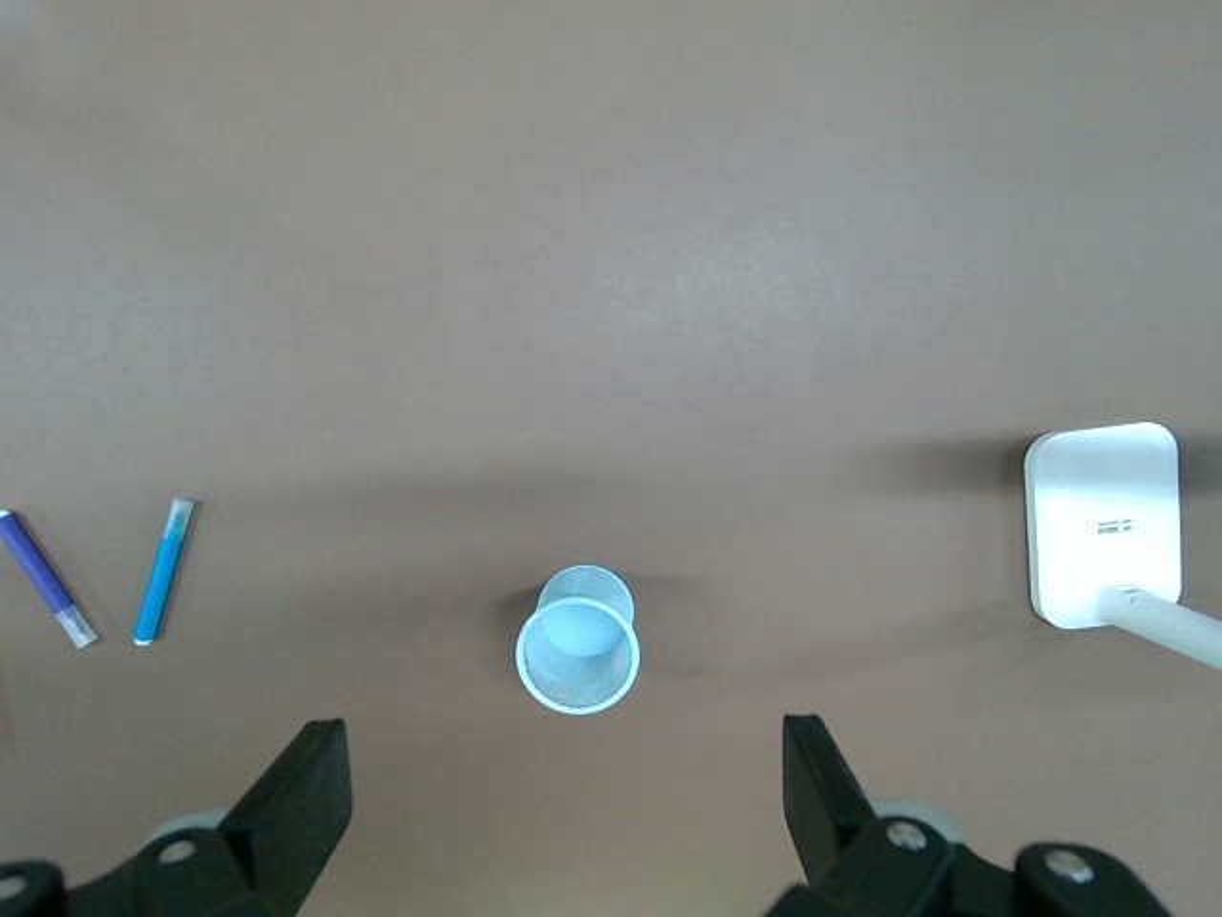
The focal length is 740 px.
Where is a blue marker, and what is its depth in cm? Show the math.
Position in the image: (180, 511)
Edge pixels: (143, 644), (184, 497)
Apparent size = sqrt((184 - 143)^2 + (644 - 497)^2) = 153 px
True size: about 13.2 cm
Distance = focal length * true size / apparent size = 740 * 13.2 / 153 = 63.8 cm
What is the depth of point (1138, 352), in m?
0.601
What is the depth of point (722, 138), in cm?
58.1
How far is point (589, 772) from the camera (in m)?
0.651
